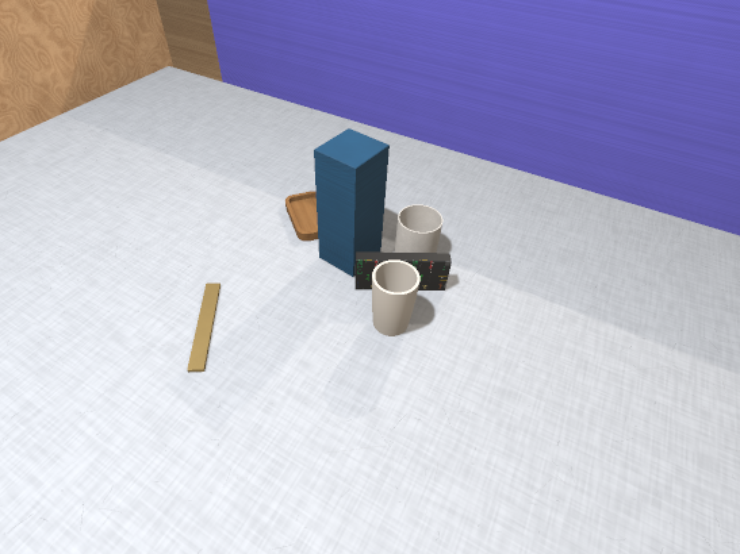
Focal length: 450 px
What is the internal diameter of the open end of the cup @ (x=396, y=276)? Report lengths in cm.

roughly 4.4 cm

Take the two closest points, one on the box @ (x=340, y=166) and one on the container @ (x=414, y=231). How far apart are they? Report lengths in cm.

roughly 1.8 cm

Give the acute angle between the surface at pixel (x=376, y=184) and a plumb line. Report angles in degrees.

roughly 0 deg

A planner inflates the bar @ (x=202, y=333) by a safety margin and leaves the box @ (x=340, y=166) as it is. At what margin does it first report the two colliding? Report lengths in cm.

roughly 12.8 cm

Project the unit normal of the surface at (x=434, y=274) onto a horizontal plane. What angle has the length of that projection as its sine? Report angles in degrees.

roughly 90 deg

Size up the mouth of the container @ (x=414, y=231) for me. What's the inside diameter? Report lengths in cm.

roughly 5.3 cm

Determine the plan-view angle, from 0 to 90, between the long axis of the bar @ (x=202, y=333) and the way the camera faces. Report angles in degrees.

roughly 8 deg

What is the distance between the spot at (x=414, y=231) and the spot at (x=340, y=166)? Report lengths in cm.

roughly 13.1 cm

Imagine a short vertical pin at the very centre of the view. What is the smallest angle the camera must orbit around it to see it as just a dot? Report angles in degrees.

roughly 43 deg

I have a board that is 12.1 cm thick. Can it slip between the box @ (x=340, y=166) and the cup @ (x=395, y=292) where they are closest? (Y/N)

N

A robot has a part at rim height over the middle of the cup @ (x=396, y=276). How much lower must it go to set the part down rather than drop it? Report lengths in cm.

roughly 7.3 cm

